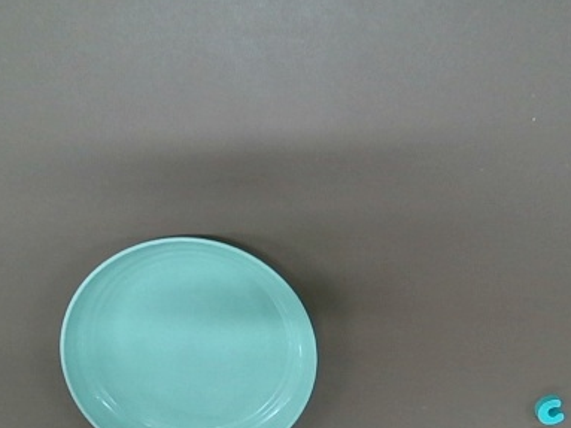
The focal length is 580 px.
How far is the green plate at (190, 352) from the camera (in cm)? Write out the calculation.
Actual span ≈ 19.7 cm
Edges: (61, 352), (316, 352)
Span in the image = 316 − 61 = 255 px
Distance = focal length × actual span ÷ span in the image = 580 × 19.7 ÷ 255 = 44.8 cm
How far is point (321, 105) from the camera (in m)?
0.41
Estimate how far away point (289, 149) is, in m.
0.42
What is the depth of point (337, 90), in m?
0.41
